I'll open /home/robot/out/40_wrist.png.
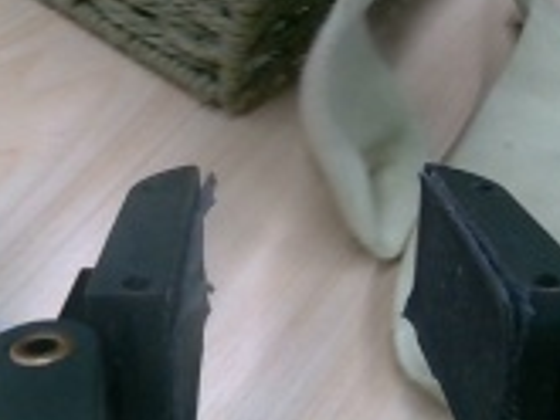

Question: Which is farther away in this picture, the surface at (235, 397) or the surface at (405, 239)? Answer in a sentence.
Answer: Between the surface at (405, 239) and the surface at (235, 397), the one that lies farther from the camera is the surface at (405, 239).

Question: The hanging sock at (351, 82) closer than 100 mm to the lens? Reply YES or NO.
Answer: NO

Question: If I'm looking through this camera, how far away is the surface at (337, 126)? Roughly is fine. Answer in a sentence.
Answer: The distance from the camera to the surface at (337, 126) is 190 mm.

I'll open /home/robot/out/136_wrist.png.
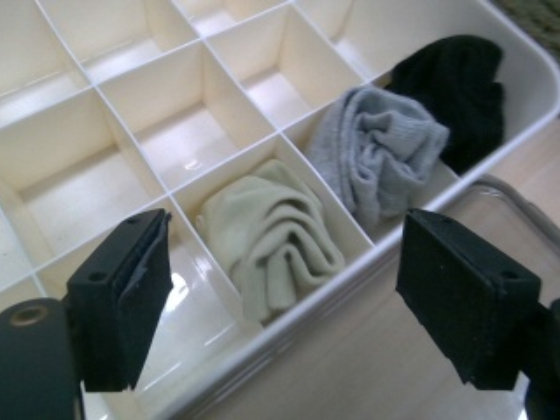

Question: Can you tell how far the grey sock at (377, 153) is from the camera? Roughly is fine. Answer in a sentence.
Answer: The grey sock at (377, 153) sits 161 mm from the camera.

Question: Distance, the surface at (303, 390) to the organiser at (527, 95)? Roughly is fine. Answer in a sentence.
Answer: A straight line from the surface at (303, 390) to the organiser at (527, 95) would be 175 mm long.

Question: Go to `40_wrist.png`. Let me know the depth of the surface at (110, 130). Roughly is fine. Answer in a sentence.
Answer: The estimated depth of the surface at (110, 130) from the camera is 198 mm.

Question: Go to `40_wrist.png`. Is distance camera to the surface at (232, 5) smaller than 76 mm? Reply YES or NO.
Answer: NO

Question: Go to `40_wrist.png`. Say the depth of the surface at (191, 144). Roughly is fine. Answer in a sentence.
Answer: In camera coordinates, the surface at (191, 144) has a depth of 201 mm.

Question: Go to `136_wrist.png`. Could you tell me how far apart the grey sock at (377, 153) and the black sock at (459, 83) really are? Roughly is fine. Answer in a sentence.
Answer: As the crow flies, the grey sock at (377, 153) to the black sock at (459, 83) is 53 mm.

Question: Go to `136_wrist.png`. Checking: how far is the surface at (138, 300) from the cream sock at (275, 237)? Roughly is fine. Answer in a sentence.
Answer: From the surface at (138, 300) to the cream sock at (275, 237) it is 63 mm.

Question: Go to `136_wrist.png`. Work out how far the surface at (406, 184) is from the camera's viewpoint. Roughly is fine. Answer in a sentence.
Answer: From the lens, the surface at (406, 184) is about 165 mm away.

